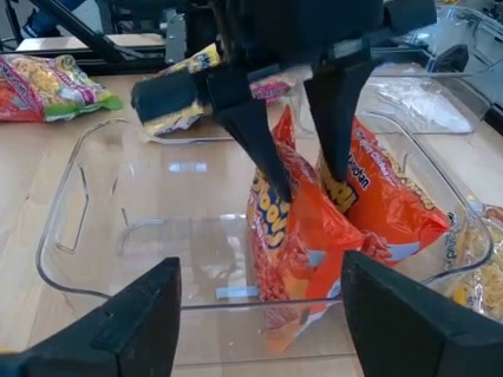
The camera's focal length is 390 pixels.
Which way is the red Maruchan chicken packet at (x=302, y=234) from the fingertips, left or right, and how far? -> 3.9 cm to the right.
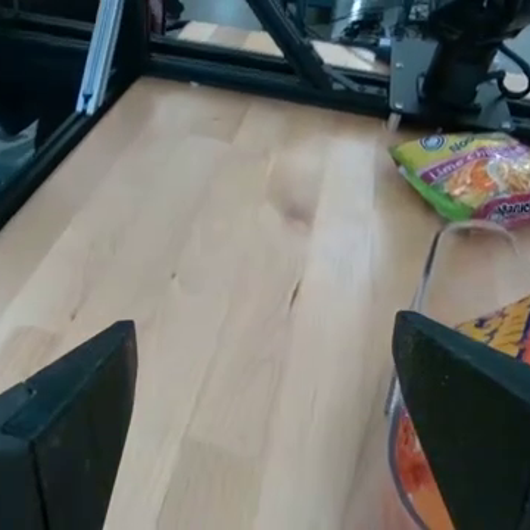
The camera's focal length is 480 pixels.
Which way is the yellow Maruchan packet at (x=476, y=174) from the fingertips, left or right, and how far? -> 20.3 cm to the right.
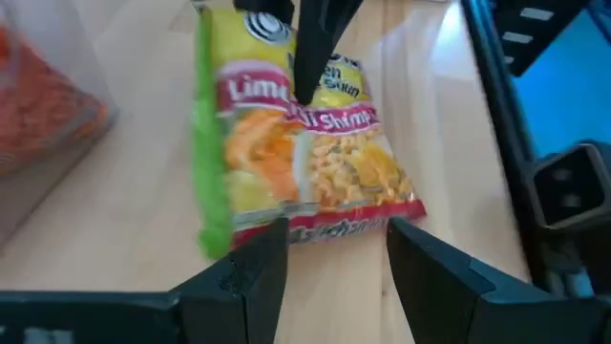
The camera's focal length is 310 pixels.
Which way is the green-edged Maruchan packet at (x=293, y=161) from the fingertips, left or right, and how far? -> 1.7 cm to the left.
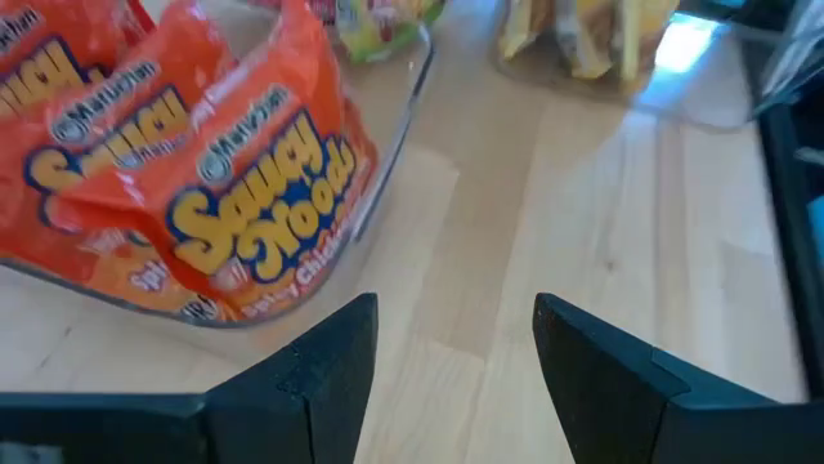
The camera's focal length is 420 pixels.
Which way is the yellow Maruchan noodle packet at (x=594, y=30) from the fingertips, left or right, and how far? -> 12.9 cm to the right.
